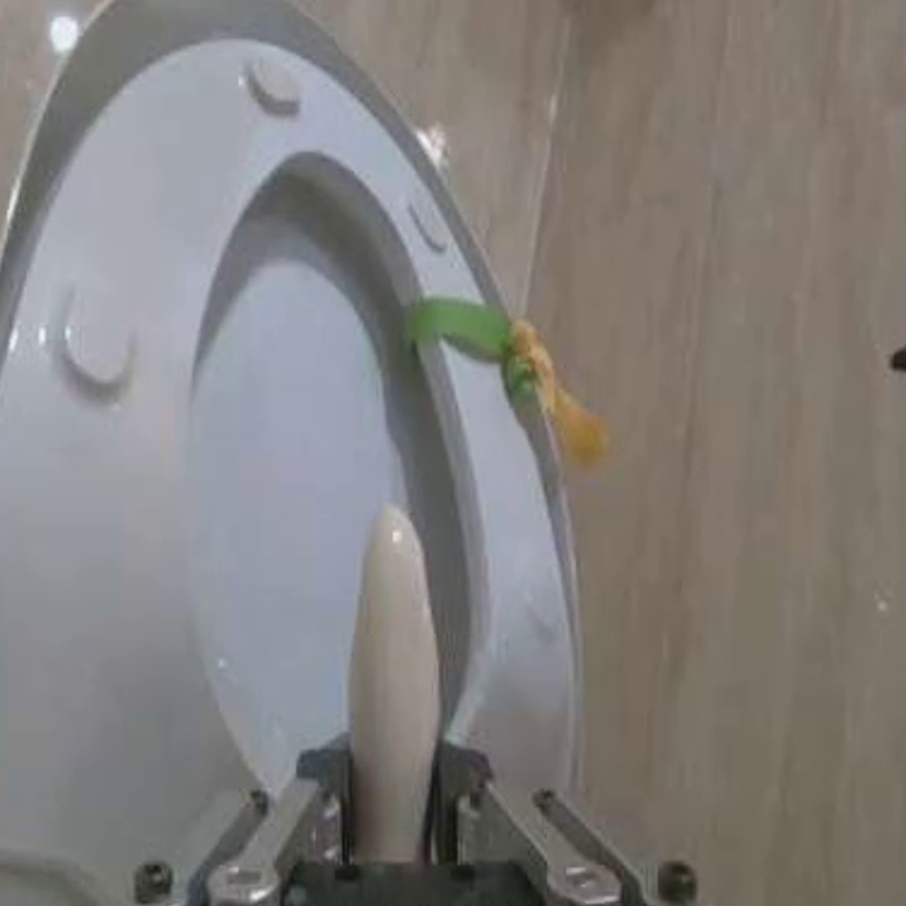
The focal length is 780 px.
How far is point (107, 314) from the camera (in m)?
0.339
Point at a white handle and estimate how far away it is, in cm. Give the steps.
Pixel: (396, 666)
Opposite edges: (350, 684), (439, 684)
Size in the image = 439 - 350 = 89 px
Physical size ≈ 2.1 cm
Distance from the camera = focal length × physical size / size in the image = 780 × 2.1 / 89 = 18.4 cm
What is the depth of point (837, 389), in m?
0.743
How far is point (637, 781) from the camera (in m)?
0.794
